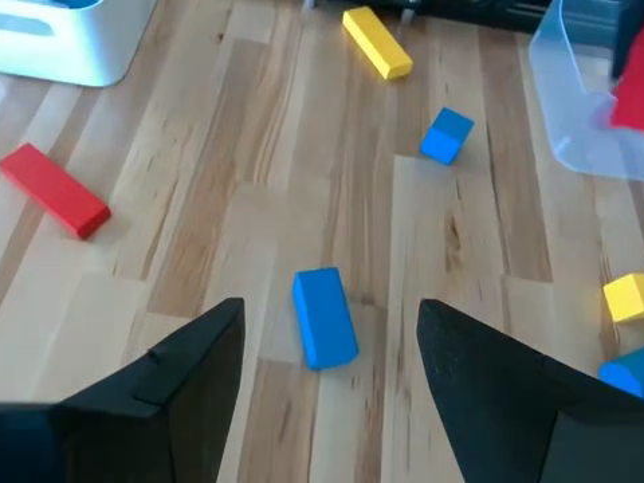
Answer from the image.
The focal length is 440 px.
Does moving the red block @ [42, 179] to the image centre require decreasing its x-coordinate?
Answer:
no
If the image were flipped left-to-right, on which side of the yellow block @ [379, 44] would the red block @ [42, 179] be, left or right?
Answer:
right
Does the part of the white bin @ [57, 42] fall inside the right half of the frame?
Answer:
no
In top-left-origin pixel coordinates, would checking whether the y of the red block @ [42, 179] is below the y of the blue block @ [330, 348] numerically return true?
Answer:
yes
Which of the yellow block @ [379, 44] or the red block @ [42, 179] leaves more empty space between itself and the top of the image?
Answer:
the red block
